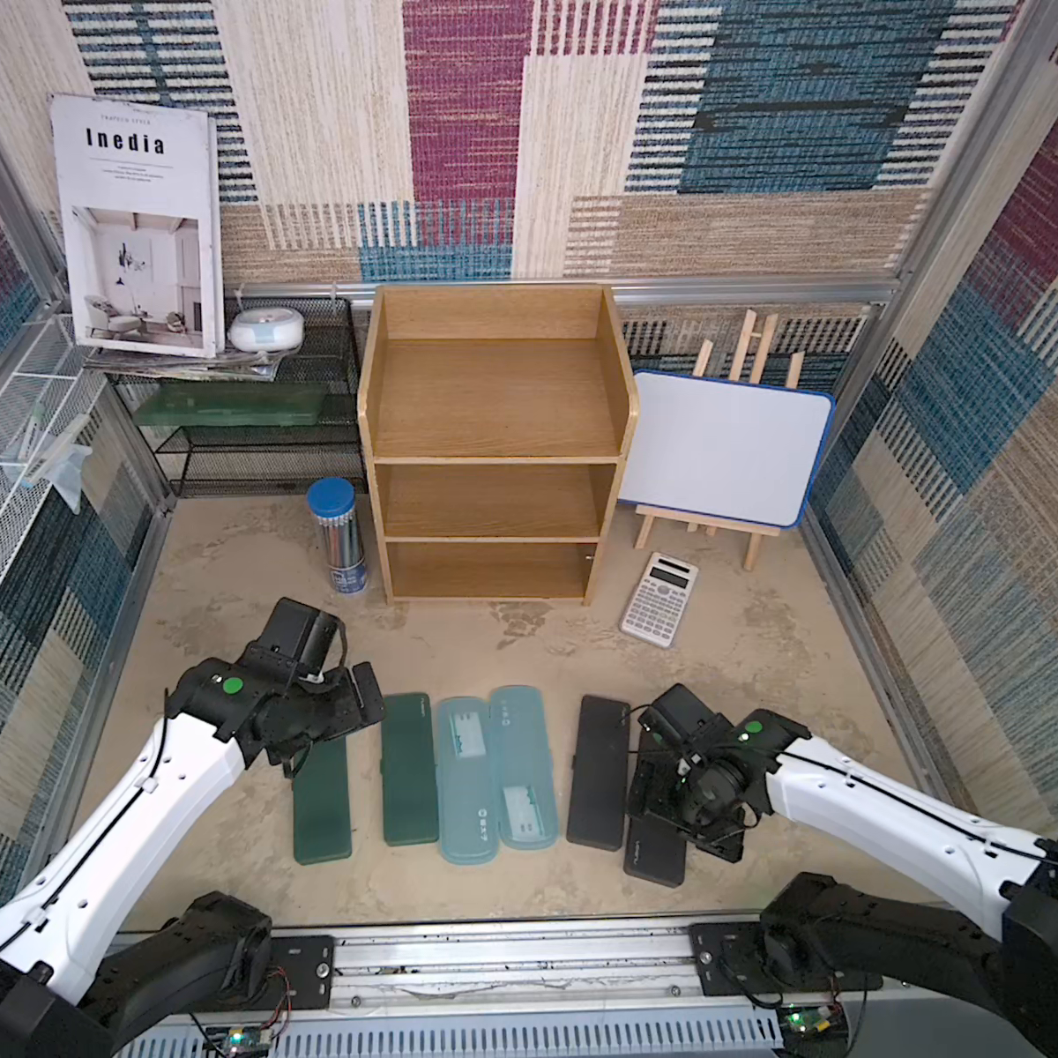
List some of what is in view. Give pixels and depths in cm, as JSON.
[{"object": "green tray on rack", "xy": [174, 404], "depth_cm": 100.8}, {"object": "blue lid cylindrical canister", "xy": [331, 501], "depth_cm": 93.8}, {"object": "Inedia white magazine", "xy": [145, 220], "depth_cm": 79.5}, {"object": "white round device", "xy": [257, 330], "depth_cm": 87.5}, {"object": "black wire rack", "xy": [305, 427], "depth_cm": 95.9}, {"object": "white calculator", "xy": [657, 609], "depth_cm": 104.2}]
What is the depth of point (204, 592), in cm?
109.7
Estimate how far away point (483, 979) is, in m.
0.752
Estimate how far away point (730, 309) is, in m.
1.011
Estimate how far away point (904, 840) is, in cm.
48.7
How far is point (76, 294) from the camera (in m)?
0.818
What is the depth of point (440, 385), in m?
0.911
